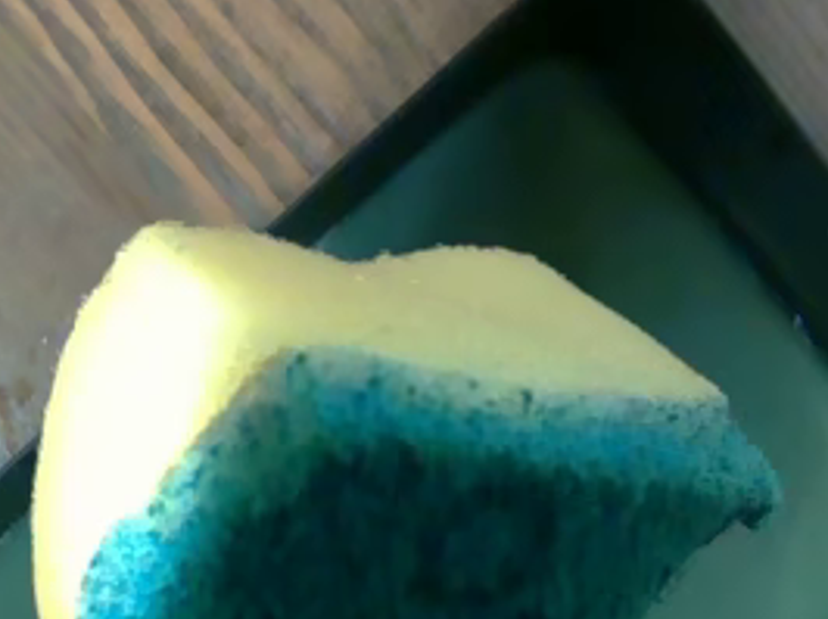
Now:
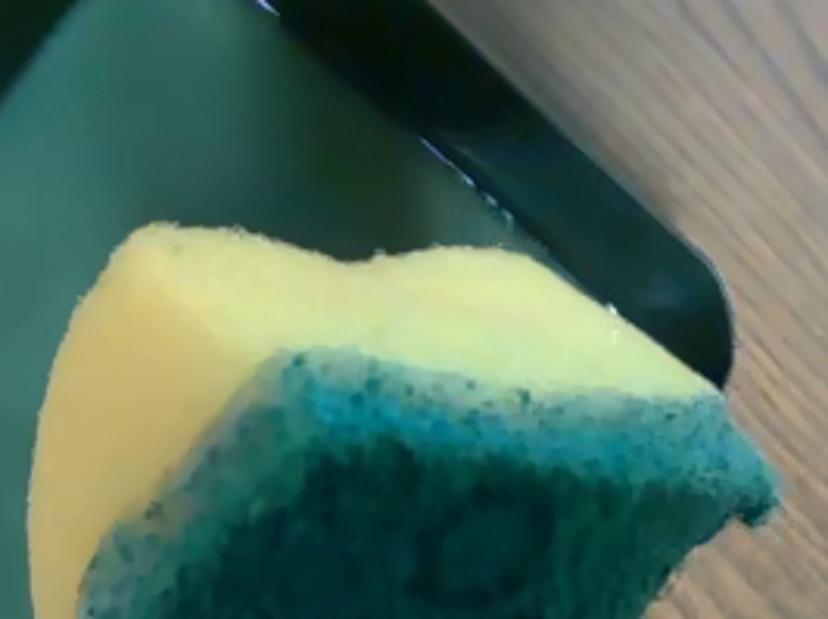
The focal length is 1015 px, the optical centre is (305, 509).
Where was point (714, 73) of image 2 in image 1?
out of view
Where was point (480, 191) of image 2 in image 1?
[816, 341]
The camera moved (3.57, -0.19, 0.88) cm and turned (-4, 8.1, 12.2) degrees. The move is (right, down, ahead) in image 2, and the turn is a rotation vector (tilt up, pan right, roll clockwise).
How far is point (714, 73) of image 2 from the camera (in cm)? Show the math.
Same point in image 1: out of view, so can't triangulate
Depth by eye: about 29.4 cm
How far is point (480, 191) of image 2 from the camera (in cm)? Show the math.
Same point in image 1: (816, 341)
Lens distortion: small
Corrected for the turn = (816, 341) rotated by (4, -8.1, -12.2) degrees = (604, 193)
Disparity in x = 604 - 480 = 124 px
Pixels from centre = 604 - 305 = 299 px
Depth = (focal length * move right - pixels from centre * move ahead) / disparity = (1015 * 3.57 - 299 * 0.88) / 124 = (3623.55 - 263.12) / 124 = 3360.43 / 124 = 27.1 cm
